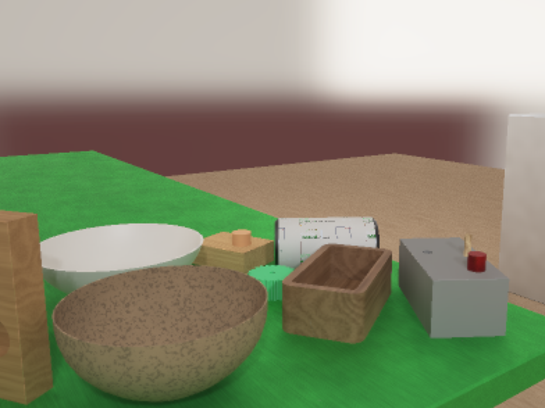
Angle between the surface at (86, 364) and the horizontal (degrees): 78°
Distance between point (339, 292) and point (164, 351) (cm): 17.7 centimeters
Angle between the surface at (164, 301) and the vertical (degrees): 28°
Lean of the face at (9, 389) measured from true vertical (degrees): 0°
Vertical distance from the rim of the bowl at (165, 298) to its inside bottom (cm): 6.0 centimeters
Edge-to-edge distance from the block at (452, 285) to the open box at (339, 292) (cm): 1.2 centimeters
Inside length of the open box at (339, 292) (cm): 12.1 centimeters
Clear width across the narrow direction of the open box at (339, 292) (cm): 6.1 centimeters
